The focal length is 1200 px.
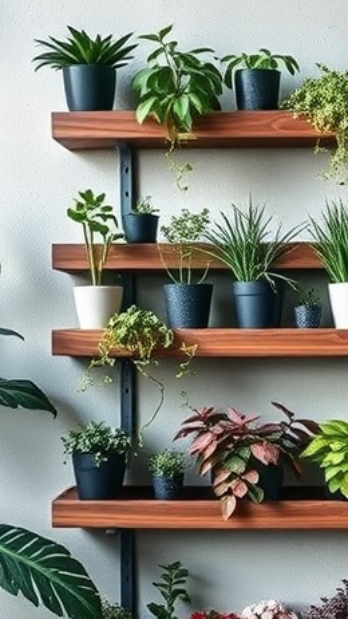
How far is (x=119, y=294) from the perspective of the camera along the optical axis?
118 inches

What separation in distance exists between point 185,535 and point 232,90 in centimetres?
116

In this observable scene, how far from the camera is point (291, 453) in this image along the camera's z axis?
2.92m

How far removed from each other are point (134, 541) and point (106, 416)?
0.33m

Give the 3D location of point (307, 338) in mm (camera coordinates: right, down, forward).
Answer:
(320, 69, 2869)

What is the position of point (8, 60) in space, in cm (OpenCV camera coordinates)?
(-43, -65, 319)

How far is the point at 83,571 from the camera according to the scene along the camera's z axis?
2.79 m

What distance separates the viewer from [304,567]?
3090mm

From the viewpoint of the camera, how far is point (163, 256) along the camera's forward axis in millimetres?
2969

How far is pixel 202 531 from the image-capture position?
310 cm

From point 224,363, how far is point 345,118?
2.34ft

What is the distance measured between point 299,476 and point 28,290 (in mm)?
875

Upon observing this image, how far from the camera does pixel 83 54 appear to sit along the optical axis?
298 centimetres

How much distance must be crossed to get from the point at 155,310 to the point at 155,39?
690 mm

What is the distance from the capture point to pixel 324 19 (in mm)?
3104

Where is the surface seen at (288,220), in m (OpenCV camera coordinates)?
(0.30, -0.23, 3.11)

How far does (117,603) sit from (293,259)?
1008 mm

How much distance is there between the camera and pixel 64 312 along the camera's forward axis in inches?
125
